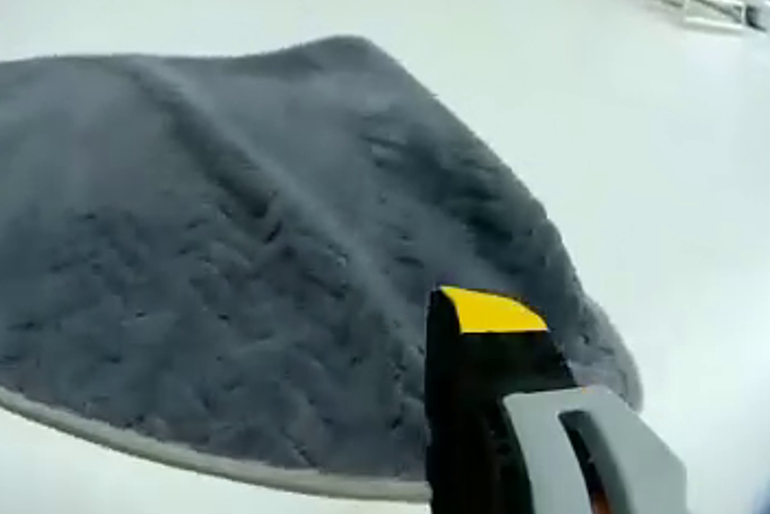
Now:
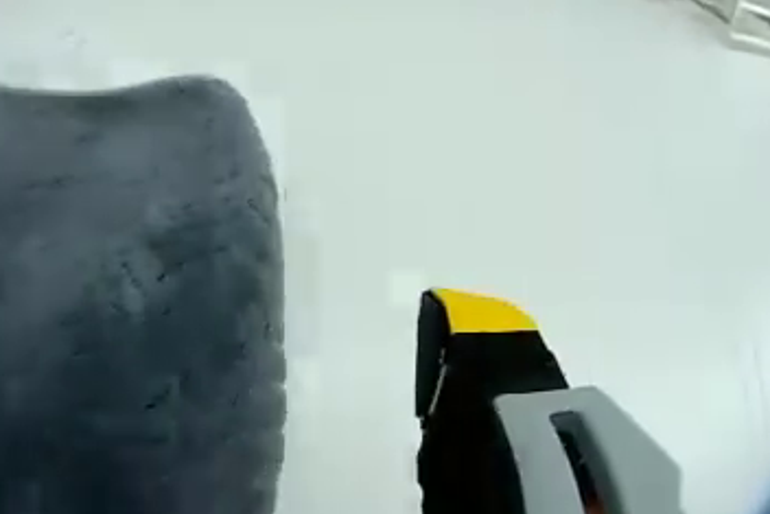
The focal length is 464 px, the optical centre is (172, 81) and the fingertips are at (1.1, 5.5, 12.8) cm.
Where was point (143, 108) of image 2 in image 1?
[319, 61]
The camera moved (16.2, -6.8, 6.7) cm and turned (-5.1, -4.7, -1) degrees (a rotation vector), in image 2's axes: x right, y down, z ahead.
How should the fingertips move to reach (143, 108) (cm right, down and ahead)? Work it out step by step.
In image 1: (319, 61)
Lens distortion: small
With the camera's turn undone = (319, 61) rotated by (5.1, 4.7, 1) degrees = (364, 21)
Shift in x = 364 - 143 = 221 px
Pixels from centre = 364 - 172 = 192 px
Depth = (focal length · move right - pixels from centre · move ahead) / shift = (464 · 16.2 - 192 · 6.7) / 221 = (7516.8 - 1286.4) / 221 = 6230.4 / 221 = 28.2 cm
Right of the camera = (x - centre x) · depth / focal length = (143 - 172) · 28.2 / 464 = -1.8 cm
Down from the camera = (y - centre y) · depth / focal length = (108 - 81) · 28.2 / 464 = 1.6 cm
From the fingertips = (right, down, depth) - fingertips = (-1.8, 1.6, 28.2) - (1.1, 5.5, 12.8) = (-2.9, -3.9, 15.4) cm
Would closing now pinch that exact spot? no
